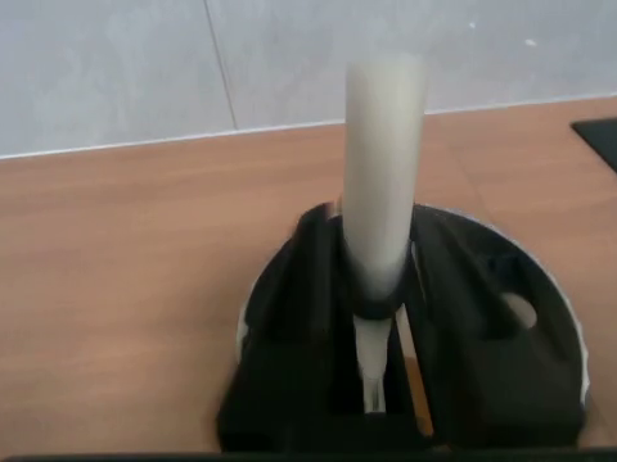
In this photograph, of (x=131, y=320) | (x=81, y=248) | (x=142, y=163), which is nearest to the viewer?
(x=131, y=320)

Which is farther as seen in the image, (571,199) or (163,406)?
(571,199)

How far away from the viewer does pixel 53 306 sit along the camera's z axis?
1.424 feet

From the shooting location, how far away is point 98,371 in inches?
14.92

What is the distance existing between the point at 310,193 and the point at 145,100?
0.30 metres

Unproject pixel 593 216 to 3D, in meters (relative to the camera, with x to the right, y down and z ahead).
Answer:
(0.348, -0.018, 0.477)

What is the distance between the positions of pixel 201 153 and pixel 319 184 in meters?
0.19

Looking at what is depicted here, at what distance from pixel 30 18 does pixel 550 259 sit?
0.70 m

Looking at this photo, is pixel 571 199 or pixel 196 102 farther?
pixel 196 102

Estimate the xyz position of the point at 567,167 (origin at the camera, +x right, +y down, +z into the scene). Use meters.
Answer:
(0.359, -0.089, 0.546)

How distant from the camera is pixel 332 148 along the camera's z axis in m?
0.60

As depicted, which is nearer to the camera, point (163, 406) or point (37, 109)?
point (163, 406)

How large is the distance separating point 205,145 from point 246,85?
0.11 metres

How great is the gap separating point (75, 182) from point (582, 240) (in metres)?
0.65

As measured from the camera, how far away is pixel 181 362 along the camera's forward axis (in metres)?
0.38

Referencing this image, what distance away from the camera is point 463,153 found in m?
0.58

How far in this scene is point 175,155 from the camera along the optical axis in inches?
24.04

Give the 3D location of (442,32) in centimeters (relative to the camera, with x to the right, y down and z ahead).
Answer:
(19.3, -28.7, 58.4)

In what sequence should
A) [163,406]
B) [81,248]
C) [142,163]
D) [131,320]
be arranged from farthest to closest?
[142,163]
[81,248]
[131,320]
[163,406]

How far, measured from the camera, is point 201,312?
416mm

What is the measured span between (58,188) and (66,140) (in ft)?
0.46

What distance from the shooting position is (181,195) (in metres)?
0.55

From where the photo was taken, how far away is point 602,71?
641 mm
